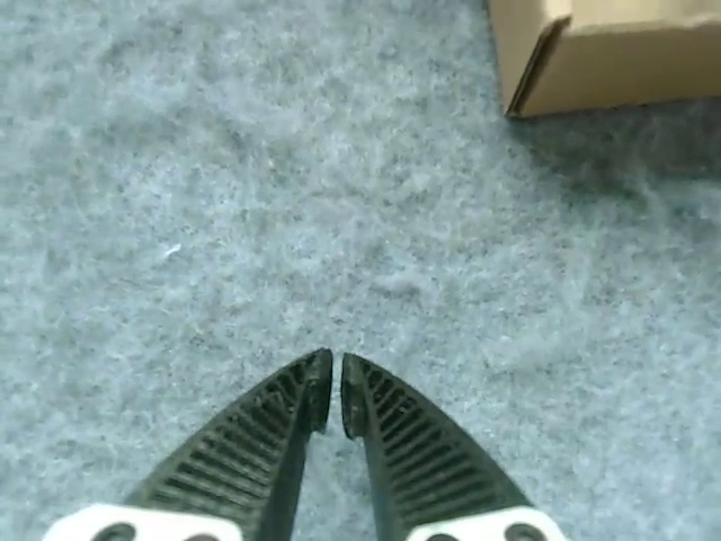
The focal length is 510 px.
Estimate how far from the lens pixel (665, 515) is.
Somewhere near 0.128 m.

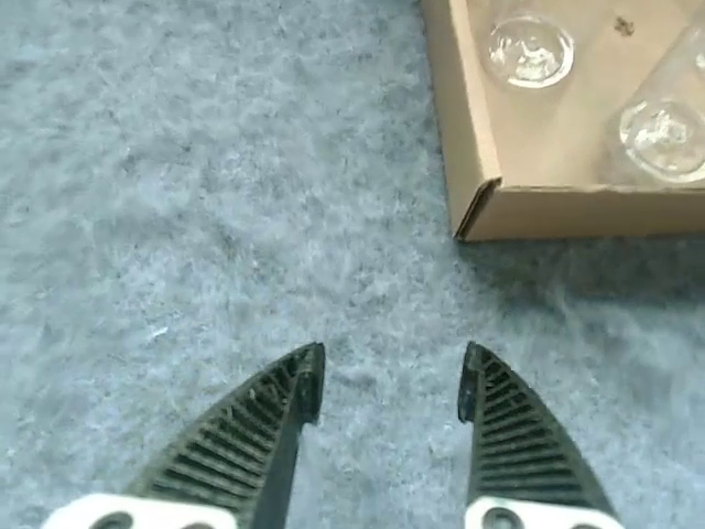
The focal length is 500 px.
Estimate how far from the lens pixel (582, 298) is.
Somewhere near 0.168 m.

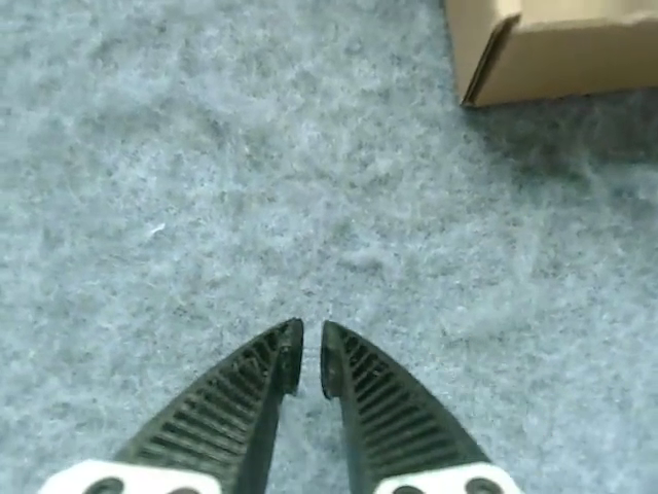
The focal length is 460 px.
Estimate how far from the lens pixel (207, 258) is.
Somewhere near 0.142 m.

